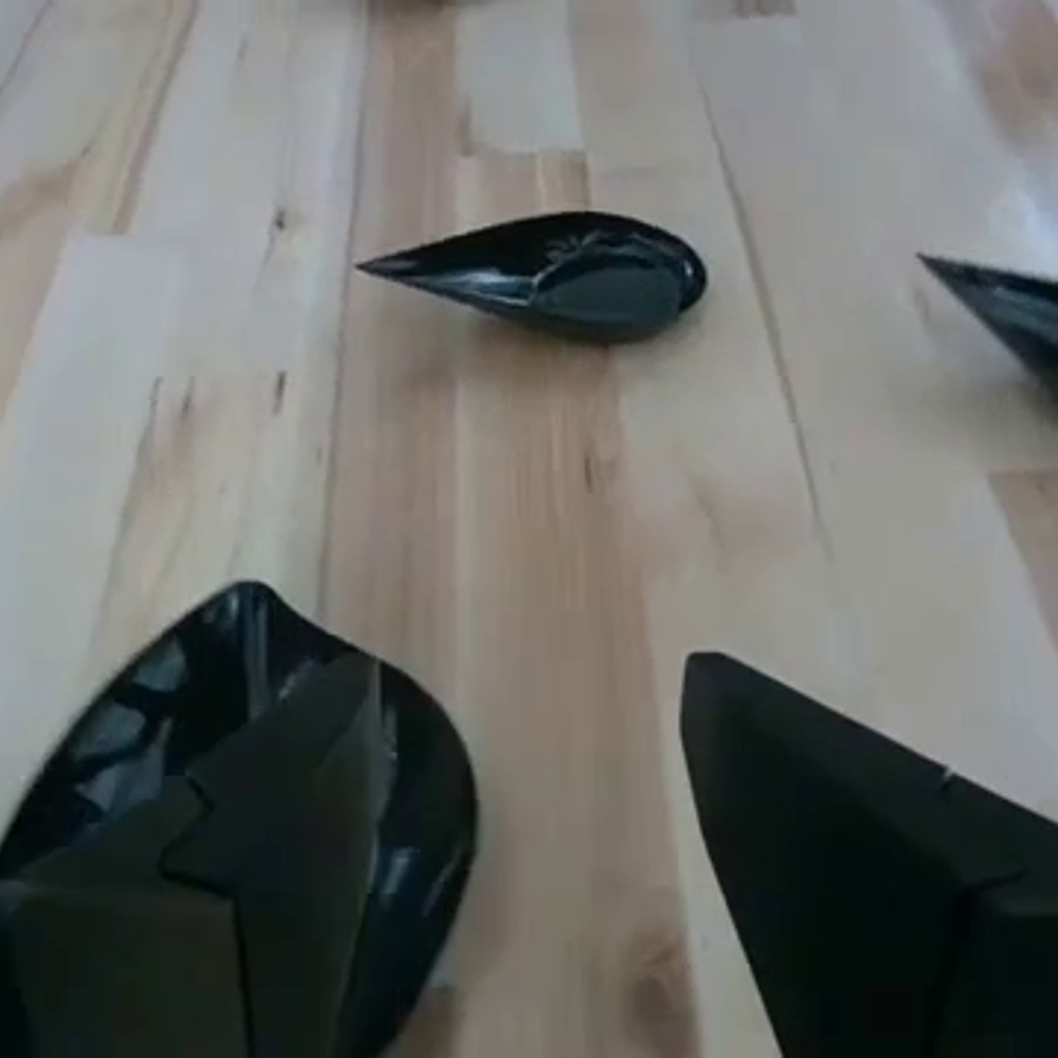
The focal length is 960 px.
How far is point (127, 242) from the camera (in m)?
0.324
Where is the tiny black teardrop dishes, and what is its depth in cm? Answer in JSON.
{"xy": [551, 277], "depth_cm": 27.3}
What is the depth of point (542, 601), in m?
0.230
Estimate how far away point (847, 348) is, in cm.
26.7
